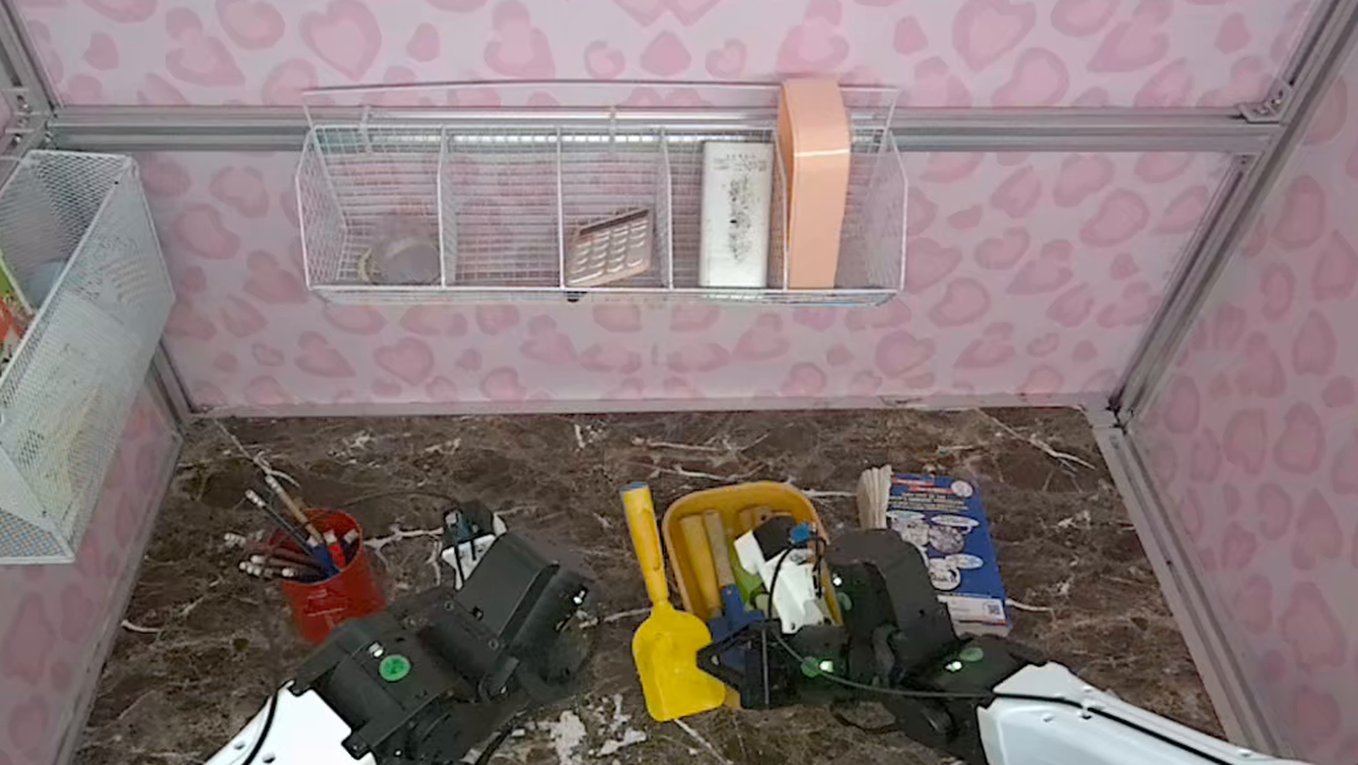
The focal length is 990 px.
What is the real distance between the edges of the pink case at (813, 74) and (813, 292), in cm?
18.7
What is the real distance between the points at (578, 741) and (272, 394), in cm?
62.6
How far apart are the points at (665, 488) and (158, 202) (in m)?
0.63
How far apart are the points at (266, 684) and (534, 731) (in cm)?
27.6
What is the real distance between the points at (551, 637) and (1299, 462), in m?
0.84
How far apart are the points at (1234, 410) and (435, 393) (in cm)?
92.4
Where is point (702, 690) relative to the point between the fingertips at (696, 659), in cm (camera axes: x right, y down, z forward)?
0.6, 2.6, 0.2
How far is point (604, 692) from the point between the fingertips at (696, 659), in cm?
17.0
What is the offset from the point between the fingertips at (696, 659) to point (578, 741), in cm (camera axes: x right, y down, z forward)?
-10.3, 9.6, 10.4
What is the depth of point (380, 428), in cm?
122.1
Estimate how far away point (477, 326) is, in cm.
118.2
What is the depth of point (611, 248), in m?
0.96
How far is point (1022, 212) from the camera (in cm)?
107.9
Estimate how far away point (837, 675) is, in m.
0.73
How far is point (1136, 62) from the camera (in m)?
0.94
